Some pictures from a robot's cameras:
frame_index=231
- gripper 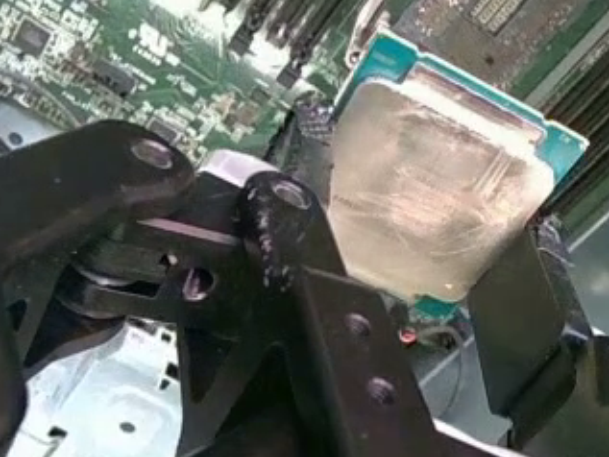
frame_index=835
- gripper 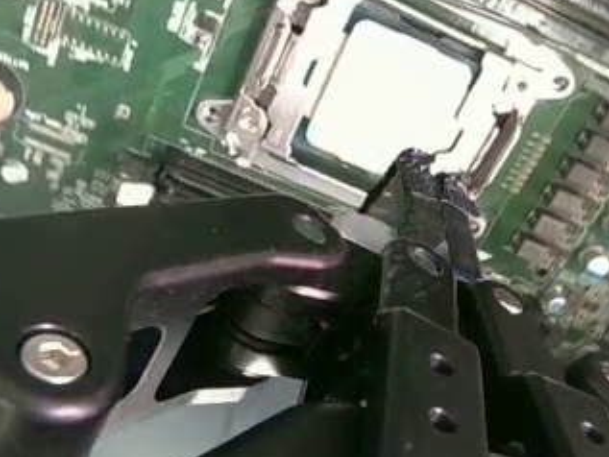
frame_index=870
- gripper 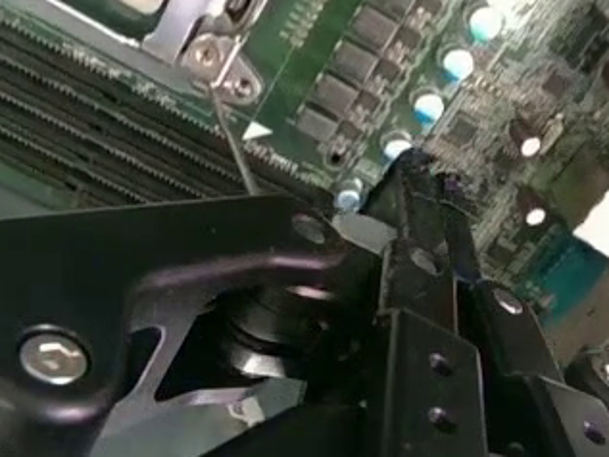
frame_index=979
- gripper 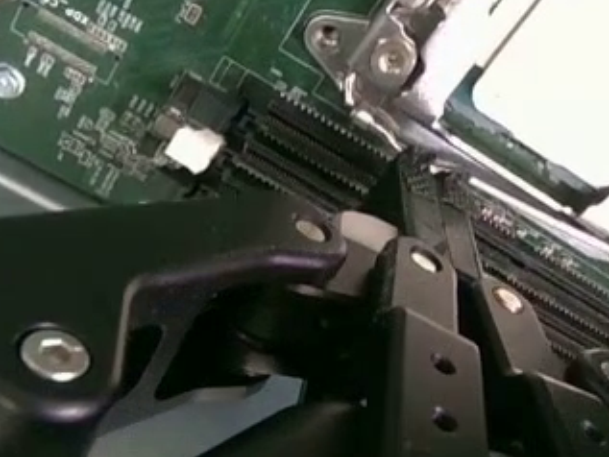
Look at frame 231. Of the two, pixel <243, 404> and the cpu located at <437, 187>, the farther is the cpu located at <437, 187>.
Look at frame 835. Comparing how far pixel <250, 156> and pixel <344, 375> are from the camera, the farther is pixel <250, 156>.
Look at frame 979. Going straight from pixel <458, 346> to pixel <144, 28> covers 98 millimeters.
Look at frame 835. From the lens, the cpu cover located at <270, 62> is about 228 millimeters away.
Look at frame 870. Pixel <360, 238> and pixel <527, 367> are 36 millimeters apart.
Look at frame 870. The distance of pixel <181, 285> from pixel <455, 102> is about 136 millimeters.
